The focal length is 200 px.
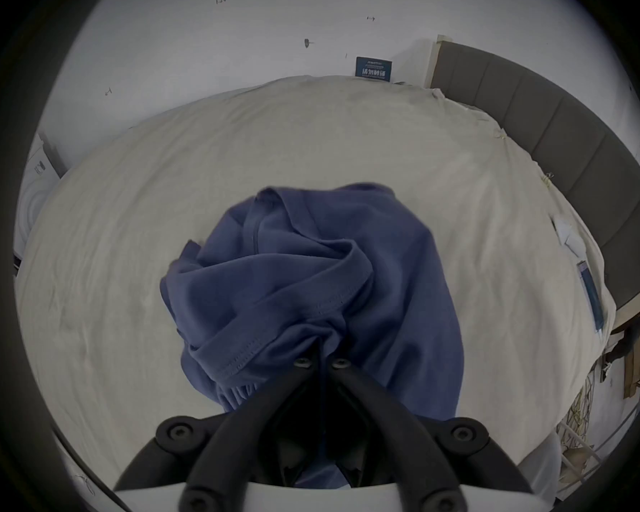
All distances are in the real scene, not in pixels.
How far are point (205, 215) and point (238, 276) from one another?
0.146 metres

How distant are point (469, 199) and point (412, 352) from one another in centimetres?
24.7

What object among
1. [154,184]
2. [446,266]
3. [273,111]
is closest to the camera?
[446,266]

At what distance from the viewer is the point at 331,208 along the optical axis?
132 mm

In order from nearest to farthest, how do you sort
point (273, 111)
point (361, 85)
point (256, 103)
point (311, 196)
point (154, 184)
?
point (311, 196), point (154, 184), point (273, 111), point (256, 103), point (361, 85)

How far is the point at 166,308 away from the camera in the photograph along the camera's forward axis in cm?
15.0

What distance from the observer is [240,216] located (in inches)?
5.55

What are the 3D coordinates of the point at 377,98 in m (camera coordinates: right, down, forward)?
(0.158, -0.440, 0.441)

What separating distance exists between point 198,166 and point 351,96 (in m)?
0.437

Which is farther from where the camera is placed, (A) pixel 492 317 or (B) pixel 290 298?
(A) pixel 492 317

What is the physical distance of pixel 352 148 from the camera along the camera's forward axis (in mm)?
275

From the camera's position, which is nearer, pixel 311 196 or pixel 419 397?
pixel 419 397

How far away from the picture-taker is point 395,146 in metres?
0.285

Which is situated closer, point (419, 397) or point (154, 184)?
point (419, 397)

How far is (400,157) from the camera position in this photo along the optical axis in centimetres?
26.9

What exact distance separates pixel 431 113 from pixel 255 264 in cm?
58.6

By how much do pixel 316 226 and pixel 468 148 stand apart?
1.345 ft

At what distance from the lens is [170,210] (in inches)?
8.30

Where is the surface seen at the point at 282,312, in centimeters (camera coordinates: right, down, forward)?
(-1.8, 2.7, 9.5)

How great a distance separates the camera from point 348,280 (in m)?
0.100

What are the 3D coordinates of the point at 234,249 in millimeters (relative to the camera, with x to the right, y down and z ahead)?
(-57, -5, 128)

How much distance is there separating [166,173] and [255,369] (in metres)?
0.333

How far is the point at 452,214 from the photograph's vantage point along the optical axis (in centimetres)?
21.3
